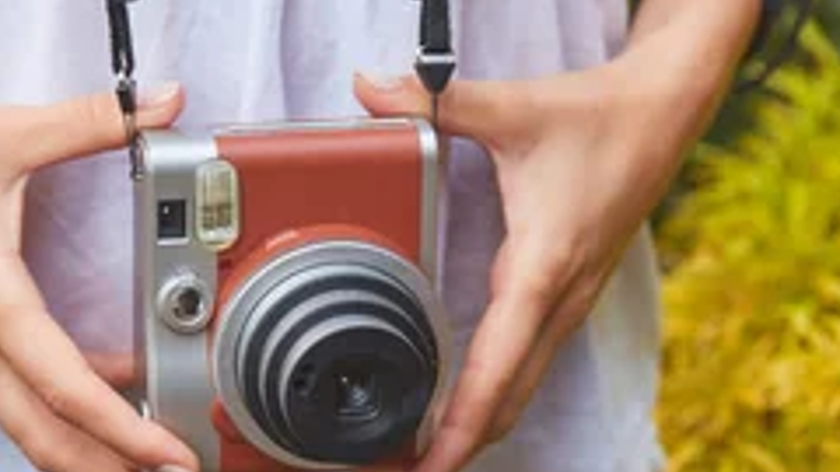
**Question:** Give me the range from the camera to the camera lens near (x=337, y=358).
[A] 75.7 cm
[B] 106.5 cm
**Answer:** B

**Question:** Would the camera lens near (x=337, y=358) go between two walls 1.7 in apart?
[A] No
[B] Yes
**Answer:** A

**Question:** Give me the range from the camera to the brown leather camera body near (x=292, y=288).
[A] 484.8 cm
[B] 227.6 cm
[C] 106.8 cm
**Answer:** C

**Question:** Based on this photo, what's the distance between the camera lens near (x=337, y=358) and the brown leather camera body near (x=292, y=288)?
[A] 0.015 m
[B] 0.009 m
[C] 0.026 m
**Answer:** C

